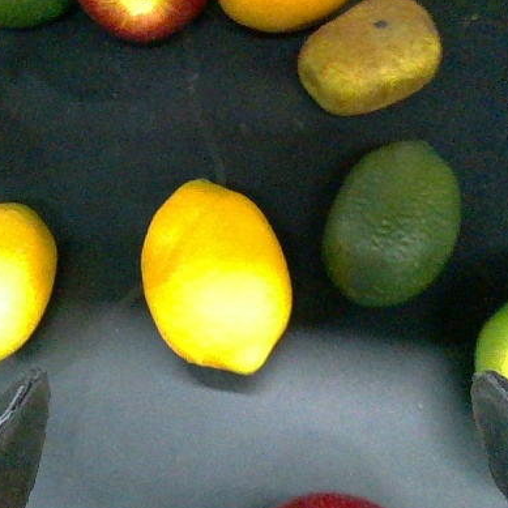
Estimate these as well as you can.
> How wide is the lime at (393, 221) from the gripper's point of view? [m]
About 0.055 m
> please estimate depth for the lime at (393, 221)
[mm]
About 215 mm
